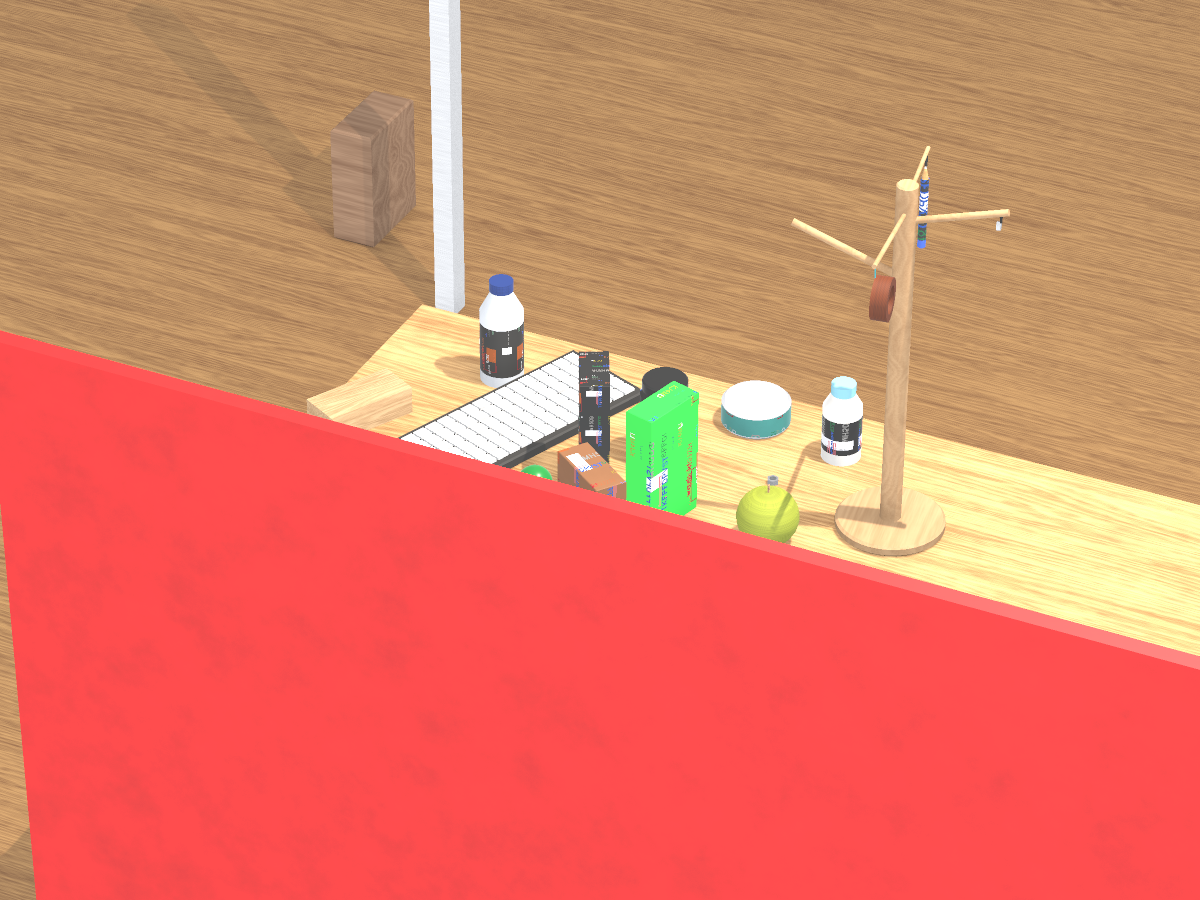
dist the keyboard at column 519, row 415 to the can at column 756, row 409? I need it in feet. 1ft or so.
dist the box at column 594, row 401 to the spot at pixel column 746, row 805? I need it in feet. 3ft or so.
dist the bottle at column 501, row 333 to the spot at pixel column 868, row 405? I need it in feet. 5ft or so.
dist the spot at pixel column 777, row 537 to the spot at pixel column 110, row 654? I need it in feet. 3ft or so.
